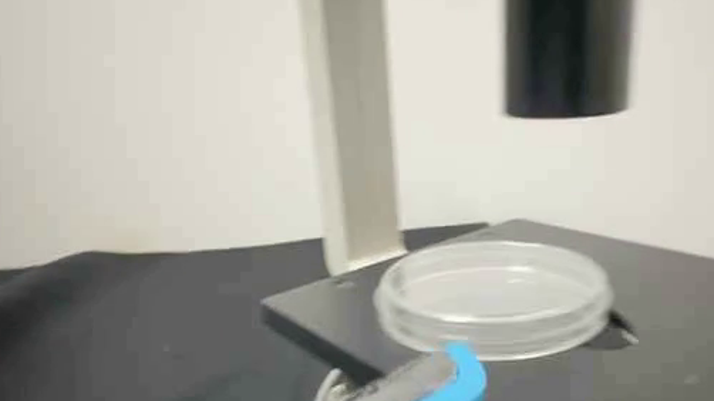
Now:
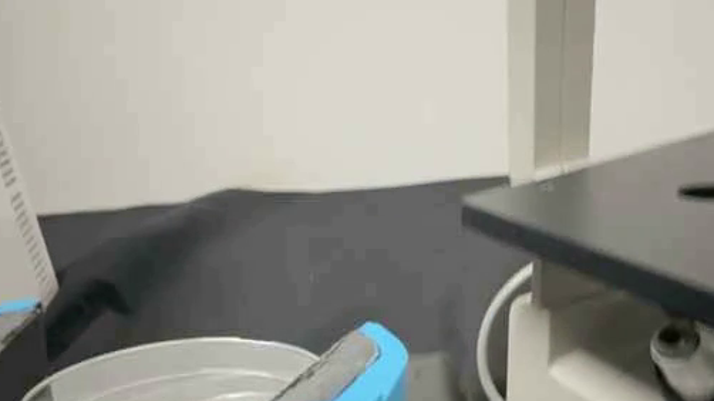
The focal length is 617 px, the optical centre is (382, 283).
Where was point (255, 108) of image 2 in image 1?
[111, 168]
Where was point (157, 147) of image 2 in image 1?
[3, 209]
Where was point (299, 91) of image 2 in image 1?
[158, 151]
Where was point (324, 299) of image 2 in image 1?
[178, 372]
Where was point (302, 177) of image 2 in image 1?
[166, 236]
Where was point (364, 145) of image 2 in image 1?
[230, 204]
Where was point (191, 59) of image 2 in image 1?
[38, 119]
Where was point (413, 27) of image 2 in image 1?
[271, 91]
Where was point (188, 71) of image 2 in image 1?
[35, 131]
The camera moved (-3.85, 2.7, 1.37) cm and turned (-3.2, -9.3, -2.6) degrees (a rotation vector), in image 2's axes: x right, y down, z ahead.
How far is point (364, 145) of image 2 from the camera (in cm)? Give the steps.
Match in image 1: (230, 204)
Lens distortion: small
Corrected for the turn = (230, 204) rotated by (3.2, 9.3, 2.6) degrees = (337, 167)
Disparity in x = 337 - 364 = -27 px
Pixels from centre = 337 - 382 = -45 px
Depth = (focal length * move right - pixels from centre * move ahead) / disparity = (617 * (-3.85) - (-45) * 1.37) / (-27) = (-2375.45 - (-61.65)) / (-27) = -2313.8 / (-27) = 85.7 cm
